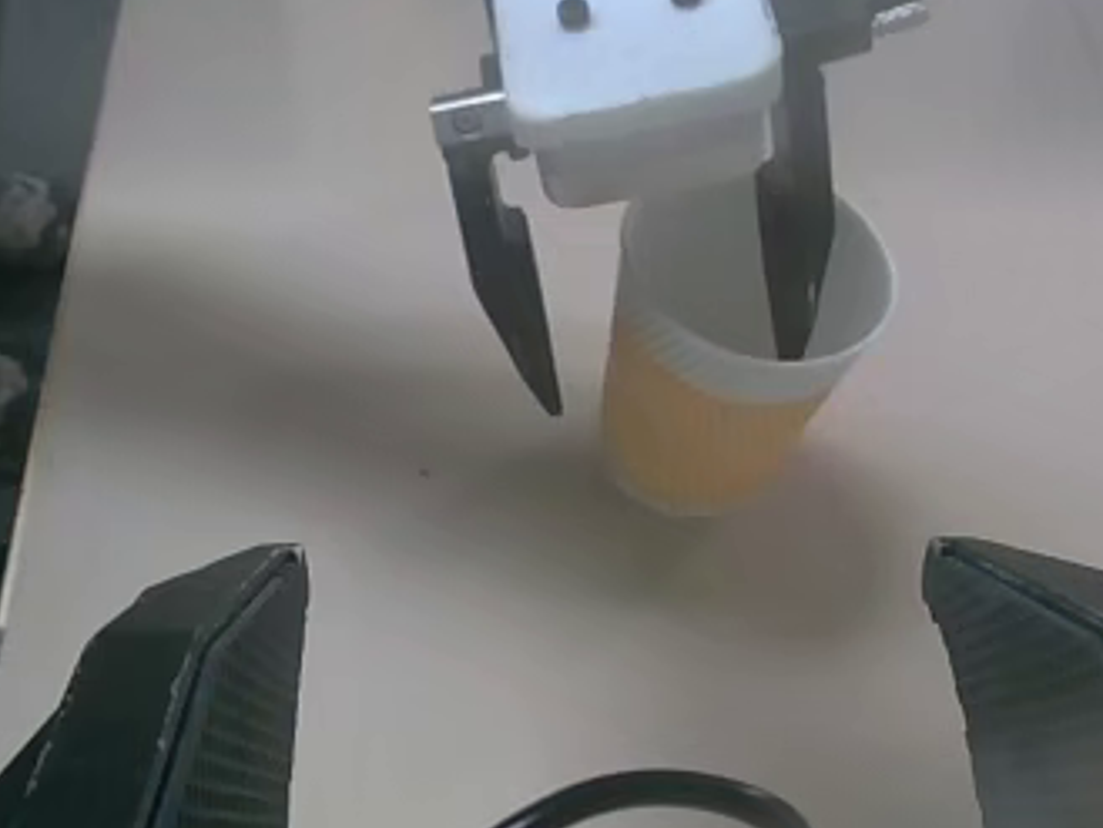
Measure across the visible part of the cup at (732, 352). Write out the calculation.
True size ~ 5.8 cm
Opposite edges: (610, 338), (849, 367)
Size in the image = sqrt((849 - 610)**2 + (367 - 338)**2) = 241 px
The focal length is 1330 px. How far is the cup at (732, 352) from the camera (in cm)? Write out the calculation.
Distance = focal length * true size / size in the image = 1330 * 5.8 / 241 = 32.0 cm
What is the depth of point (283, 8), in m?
0.47
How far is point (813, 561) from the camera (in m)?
0.37
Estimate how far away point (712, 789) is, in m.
0.22
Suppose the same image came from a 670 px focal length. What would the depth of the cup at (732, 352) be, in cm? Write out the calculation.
Distance = focal length * true size / size in the image = 670 * 5.8 / 241 = 16.1 cm
